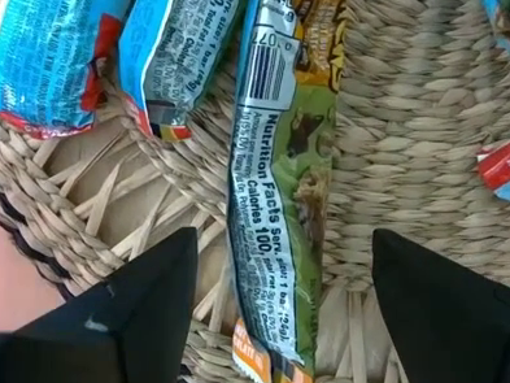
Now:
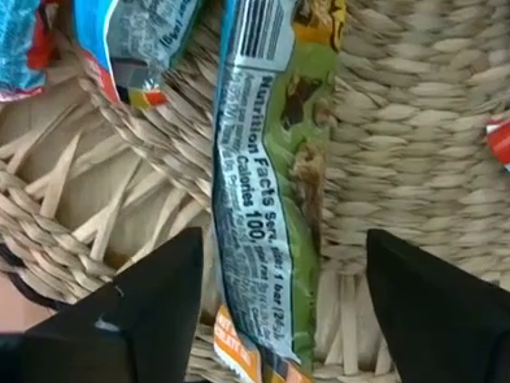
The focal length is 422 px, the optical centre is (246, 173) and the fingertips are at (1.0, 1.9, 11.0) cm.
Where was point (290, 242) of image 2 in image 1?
[293, 253]
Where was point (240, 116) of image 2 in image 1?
[250, 147]
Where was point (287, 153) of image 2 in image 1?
[292, 179]
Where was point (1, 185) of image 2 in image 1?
[55, 206]
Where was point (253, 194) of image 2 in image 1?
[261, 212]
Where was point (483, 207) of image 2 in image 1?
[479, 229]
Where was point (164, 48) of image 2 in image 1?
[189, 92]
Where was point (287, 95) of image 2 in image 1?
[292, 129]
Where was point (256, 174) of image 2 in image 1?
[264, 196]
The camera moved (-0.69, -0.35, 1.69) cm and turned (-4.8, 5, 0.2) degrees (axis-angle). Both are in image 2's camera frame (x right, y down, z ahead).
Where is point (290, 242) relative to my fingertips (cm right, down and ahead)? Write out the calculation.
In image 1: (293, 253)
Lens distortion: small
With the camera's turn undone = (293, 253) rotated by (4.8, -5, -0.2) degrees = (256, 216)
Shift in x = 256 - 290 = -34 px
Pixels from centre = 256 - 246 = 10 px
Depth = (focal length * move right - pixels from centre * move ahead) / shift = (422 * (-0.69) - 10 * 1.69) / (-34) = (-291.18 - 16.9) / (-34) = -308.08 / (-34) = 9.1 cm
Right of the camera = (x - centre x) * depth / focal length = (290 - 246) * 9.1 / 422 = 0.9 cm
Down from the camera = (y - centre y) * depth / focal length = (242 - 173) * 9.1 / 422 = 1.5 cm
From the fingertips = (right, down, depth) - fingertips = (0.9, 1.5, 9.1) - (1.0, 1.9, 11.0) = (-0.1, -0.4, -1.9) cm
Is that point where the fingertips would close? maybe
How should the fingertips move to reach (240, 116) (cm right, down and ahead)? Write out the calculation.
In image 1: (250, 147)
Lens distortion: small
With the camera's turn undone = (250, 147) rotated by (4.8, -5, -0.2) degrees = (213, 111)
Shift in x = 213 - 240 = -27 px
Pixels from centre = 213 - 246 = -33 px
Depth = (focal length * move right - pixels from centre * move ahead) / shift = (422 * (-0.69) - (-33) * 1.69) / (-27) = (-291.18 - (-55.77)) / (-27) = -235.41 / (-27) = 8.7 cm
Right of the camera = (x - centre x) * depth / focal length = (240 - 246) * 8.7 / 422 = -0.1 cm
Down from the camera = (y - centre y) * depth / focal length = (116 - 173) * 8.7 / 422 = -1.2 cm
From the fingertips = (right, down, depth) - fingertips = (-0.1, -1.2, 8.7) - (1.0, 1.9, 11.0) = (-1.1, -3.1, -2.3) cm
Is that point where the fingertips would close? no
